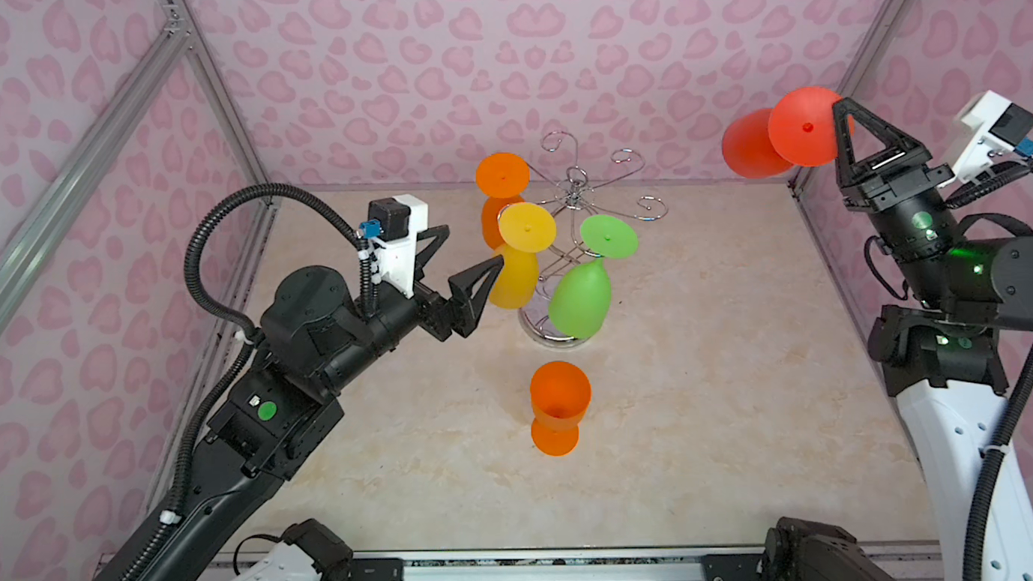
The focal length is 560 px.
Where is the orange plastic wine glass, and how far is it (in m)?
(560, 391), 0.768 m
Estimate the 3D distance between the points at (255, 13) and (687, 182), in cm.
92.5
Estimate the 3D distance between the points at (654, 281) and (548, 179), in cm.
39.4
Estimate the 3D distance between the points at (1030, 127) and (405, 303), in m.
0.56
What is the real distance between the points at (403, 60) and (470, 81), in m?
0.13
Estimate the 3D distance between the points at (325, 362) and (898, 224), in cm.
52.2
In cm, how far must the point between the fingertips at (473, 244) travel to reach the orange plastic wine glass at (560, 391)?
28.0
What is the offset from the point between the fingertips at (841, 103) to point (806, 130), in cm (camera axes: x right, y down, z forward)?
-2.8, 2.4, 0.8
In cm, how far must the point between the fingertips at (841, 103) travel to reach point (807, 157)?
5.7
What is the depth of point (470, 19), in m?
0.98
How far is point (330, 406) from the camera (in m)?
0.47
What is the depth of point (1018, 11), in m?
0.75
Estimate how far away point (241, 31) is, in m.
0.98
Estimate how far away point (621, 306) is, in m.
1.03
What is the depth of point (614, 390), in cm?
93.0
